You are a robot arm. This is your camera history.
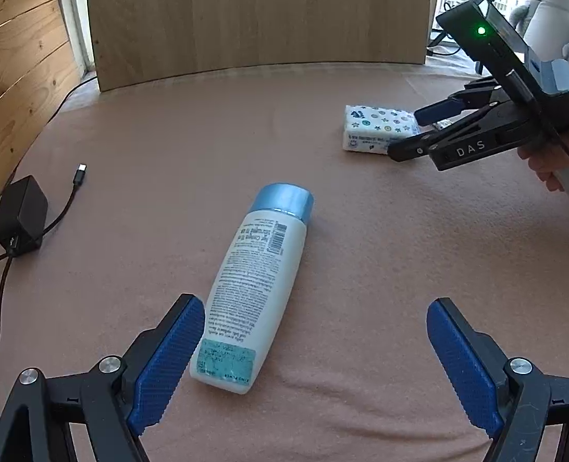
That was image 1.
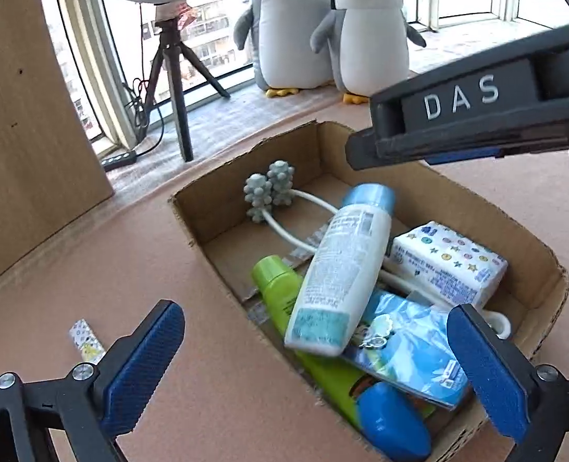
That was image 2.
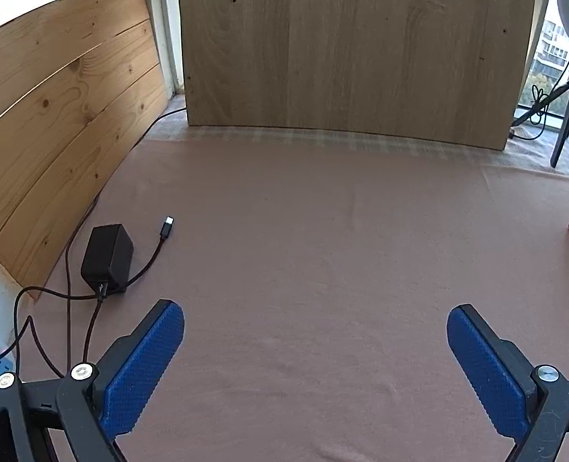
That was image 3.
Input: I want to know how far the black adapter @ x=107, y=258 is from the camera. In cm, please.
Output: Roughly 28.4cm.
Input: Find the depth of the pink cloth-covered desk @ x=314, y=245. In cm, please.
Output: Roughly 34.1cm.
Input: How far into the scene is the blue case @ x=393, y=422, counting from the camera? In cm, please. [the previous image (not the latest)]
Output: Roughly 13.9cm.
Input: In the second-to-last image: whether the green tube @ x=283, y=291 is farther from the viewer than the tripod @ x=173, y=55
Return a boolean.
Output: False
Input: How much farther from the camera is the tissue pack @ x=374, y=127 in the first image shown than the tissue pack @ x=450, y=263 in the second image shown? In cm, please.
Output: 9.5cm.
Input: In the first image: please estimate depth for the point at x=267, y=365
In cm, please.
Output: Roughly 17.5cm.
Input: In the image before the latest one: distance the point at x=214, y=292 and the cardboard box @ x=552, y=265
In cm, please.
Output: Roughly 25.7cm.
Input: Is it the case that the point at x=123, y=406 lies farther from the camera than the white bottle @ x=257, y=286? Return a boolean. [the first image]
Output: False
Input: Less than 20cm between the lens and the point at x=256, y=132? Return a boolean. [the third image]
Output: False
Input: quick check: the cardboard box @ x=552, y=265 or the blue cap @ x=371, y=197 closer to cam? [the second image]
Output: The cardboard box.
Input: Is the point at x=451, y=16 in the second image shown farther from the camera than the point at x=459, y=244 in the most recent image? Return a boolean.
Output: True
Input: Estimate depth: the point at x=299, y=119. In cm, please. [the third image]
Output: Roughly 48.3cm.
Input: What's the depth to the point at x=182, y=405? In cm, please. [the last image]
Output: Roughly 23.4cm.
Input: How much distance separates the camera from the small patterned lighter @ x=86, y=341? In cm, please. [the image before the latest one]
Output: Roughly 22.8cm.
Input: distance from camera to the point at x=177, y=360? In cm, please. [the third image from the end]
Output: Roughly 9.2cm.
